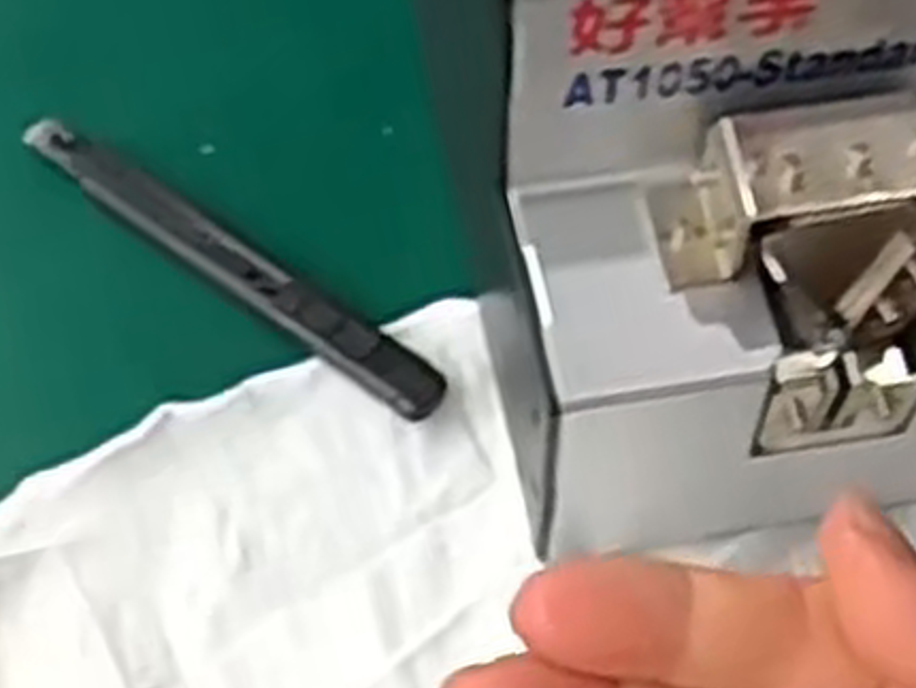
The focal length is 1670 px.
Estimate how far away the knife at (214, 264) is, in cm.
44.2
